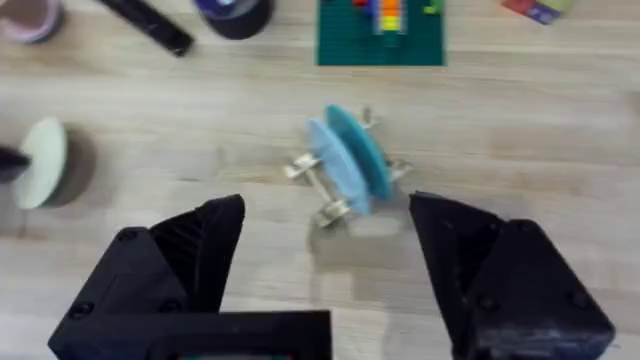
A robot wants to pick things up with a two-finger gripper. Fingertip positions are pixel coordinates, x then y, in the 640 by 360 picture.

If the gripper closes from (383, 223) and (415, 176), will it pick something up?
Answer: No

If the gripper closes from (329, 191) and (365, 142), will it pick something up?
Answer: Yes

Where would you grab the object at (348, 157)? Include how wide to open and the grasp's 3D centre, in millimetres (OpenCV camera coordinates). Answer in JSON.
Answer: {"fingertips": [[325, 175], [362, 143]], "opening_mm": 47, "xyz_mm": [19, -15, 353]}

